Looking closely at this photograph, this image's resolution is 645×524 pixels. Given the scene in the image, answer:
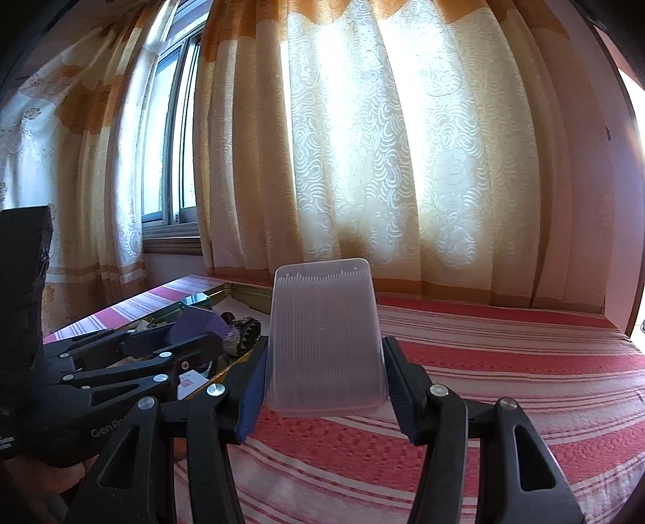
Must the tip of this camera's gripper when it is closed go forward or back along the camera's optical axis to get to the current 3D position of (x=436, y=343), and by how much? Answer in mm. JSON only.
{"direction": "forward", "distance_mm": 187}

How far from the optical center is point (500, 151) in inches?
13.53

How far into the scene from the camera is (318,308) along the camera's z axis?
118mm

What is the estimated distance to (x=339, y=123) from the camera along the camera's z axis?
447mm

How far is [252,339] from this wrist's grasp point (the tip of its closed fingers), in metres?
0.163

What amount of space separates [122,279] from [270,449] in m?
0.939

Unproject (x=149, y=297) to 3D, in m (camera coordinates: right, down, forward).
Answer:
(-0.424, 0.048, 0.486)

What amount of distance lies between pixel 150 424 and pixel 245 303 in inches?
15.13

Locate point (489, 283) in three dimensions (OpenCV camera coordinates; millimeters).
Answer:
(326, 12, 415)

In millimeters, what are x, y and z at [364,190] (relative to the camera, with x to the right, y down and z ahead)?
(78, -173, 466)

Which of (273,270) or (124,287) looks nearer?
(273,270)

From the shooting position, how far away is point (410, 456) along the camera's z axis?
0.503ft

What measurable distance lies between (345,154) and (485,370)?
0.460 meters

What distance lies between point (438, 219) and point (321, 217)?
0.750ft

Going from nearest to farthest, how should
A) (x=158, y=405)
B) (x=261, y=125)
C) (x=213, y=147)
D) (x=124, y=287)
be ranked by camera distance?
(x=158, y=405), (x=261, y=125), (x=213, y=147), (x=124, y=287)

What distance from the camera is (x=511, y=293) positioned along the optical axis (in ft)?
1.323

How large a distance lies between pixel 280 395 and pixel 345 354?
0.111 ft

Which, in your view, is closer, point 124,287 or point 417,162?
point 417,162

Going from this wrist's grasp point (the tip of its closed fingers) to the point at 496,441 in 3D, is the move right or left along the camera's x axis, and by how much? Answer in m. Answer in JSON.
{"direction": "right", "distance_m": 0.052}

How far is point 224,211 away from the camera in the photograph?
22.10 inches

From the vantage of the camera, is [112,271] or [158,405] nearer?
[158,405]

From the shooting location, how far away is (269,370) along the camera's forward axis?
0.335ft

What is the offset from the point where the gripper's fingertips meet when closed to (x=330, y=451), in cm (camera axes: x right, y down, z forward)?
(0.3, 10.4, 3.6)

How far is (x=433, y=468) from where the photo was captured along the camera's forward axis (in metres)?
0.044

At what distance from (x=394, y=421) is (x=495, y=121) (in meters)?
0.533

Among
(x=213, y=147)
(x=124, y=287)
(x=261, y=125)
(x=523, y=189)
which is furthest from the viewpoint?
(x=124, y=287)

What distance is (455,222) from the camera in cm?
40.5
